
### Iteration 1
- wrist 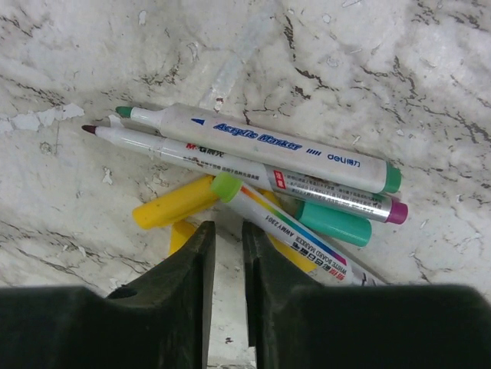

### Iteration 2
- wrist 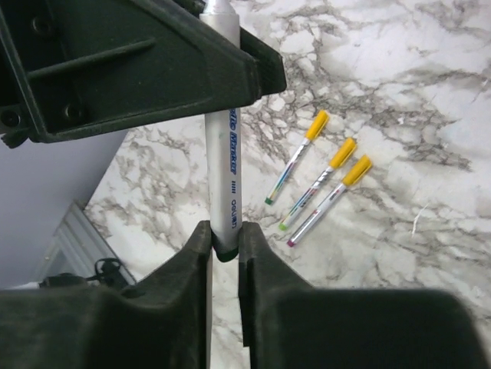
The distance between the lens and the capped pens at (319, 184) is 41.0 cm.
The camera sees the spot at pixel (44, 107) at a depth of 11.8 cm.
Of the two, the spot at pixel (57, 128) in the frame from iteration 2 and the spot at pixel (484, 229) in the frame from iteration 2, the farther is the spot at pixel (484, 229) in the frame from iteration 2.
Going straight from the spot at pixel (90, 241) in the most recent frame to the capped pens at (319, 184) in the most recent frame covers 47.1 cm.
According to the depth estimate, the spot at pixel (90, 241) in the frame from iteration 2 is 64.5 cm from the camera.
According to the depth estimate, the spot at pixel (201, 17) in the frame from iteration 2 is 10.3 cm from the camera.
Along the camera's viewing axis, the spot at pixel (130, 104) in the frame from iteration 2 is 11.8 cm out.
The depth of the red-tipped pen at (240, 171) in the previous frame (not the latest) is 12.9 cm.
